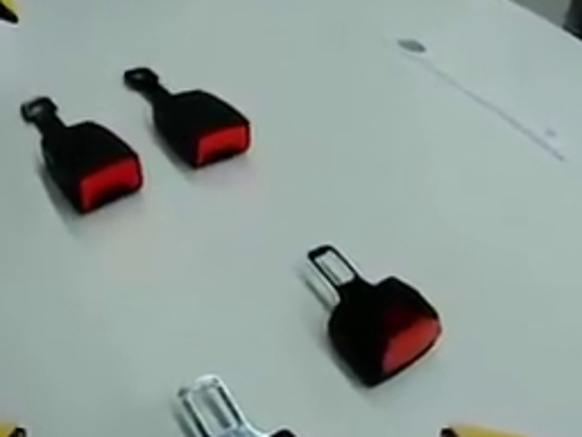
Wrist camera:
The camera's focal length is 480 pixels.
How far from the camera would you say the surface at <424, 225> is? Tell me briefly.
Close to 14.3 inches.

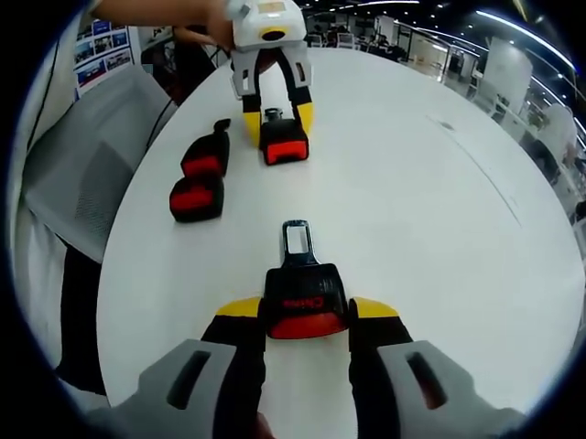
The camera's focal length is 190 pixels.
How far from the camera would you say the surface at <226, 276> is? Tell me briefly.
Close to 5.6 inches.

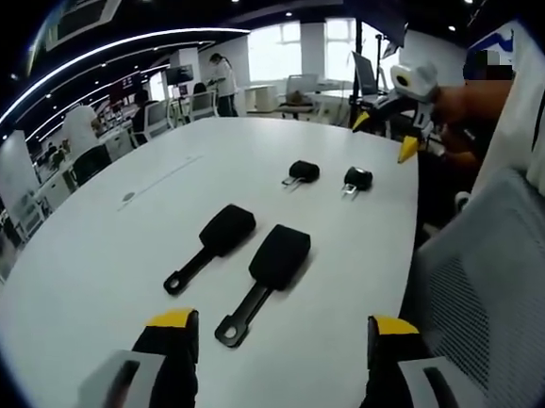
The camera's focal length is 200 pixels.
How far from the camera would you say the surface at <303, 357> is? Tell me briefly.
Close to 5.8 inches.

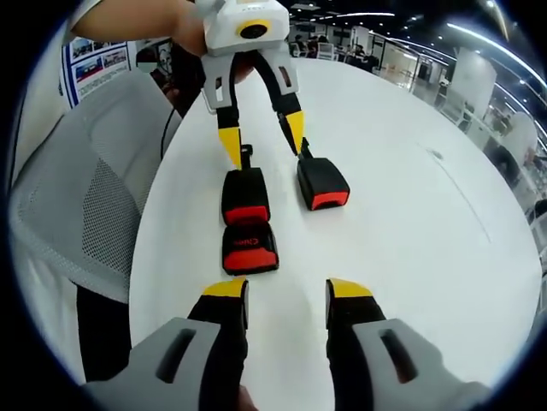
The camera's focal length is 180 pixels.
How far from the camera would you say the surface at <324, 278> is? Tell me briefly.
Close to 6.4 inches.

